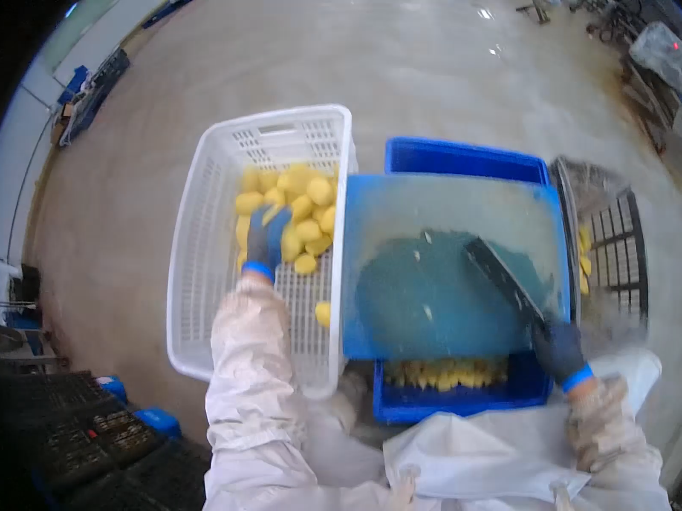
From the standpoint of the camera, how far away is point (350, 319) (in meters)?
0.447

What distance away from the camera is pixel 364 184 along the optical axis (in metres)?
0.476

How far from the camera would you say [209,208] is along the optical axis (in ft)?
2.076

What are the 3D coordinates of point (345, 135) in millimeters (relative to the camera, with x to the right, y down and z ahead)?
(3, -241, 491)

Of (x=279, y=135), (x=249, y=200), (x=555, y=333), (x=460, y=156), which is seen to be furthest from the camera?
(x=249, y=200)

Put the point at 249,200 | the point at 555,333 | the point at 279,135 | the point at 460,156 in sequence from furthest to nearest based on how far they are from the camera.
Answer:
the point at 249,200
the point at 279,135
the point at 460,156
the point at 555,333

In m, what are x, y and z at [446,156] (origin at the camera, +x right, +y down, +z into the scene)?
(0.223, -0.220, 0.510)

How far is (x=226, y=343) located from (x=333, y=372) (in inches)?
7.98

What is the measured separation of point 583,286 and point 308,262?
35.17 inches

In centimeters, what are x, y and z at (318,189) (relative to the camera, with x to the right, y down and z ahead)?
(-6.3, -17.9, 70.1)

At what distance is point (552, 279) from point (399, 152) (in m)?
0.417

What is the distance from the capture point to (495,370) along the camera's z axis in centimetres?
55.1

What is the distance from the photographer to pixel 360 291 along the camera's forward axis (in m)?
0.452

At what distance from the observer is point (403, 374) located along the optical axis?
0.599m

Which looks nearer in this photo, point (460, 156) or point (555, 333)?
point (555, 333)

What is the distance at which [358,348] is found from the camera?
43.5cm

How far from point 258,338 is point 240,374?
55mm

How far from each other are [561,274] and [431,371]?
37.8 centimetres

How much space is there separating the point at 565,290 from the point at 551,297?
4.6cm

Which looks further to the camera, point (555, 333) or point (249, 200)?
point (249, 200)

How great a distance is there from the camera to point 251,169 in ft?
2.477

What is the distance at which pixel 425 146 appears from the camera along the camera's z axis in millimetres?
513

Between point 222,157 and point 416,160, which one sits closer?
point 416,160
